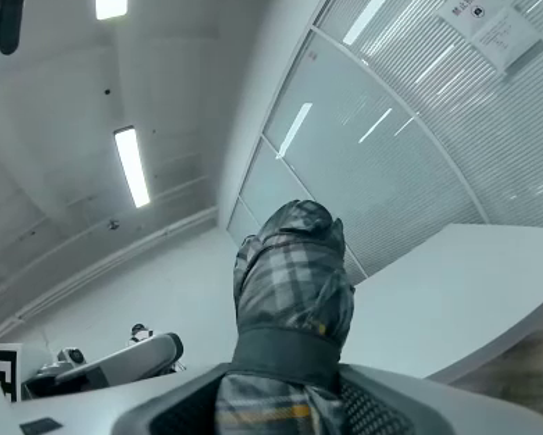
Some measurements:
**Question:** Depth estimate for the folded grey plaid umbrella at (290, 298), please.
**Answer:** The folded grey plaid umbrella at (290, 298) has a depth from the camera of 9 centimetres.

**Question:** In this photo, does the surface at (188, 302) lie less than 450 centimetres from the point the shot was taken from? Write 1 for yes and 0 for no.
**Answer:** 1

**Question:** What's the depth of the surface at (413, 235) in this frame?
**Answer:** The camera is separated from the surface at (413, 235) by 128 centimetres.

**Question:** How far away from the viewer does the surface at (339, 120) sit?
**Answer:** The distance from the camera to the surface at (339, 120) is 145 centimetres.

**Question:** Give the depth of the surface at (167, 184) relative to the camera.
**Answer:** In this image, the depth of the surface at (167, 184) is roughly 345 centimetres.

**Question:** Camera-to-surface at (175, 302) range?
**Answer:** In this image, the depth of the surface at (175, 302) is roughly 297 centimetres.

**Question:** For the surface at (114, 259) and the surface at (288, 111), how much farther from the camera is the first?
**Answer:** The extra depth of the surface at (114, 259) over the surface at (288, 111) is 74 centimetres.

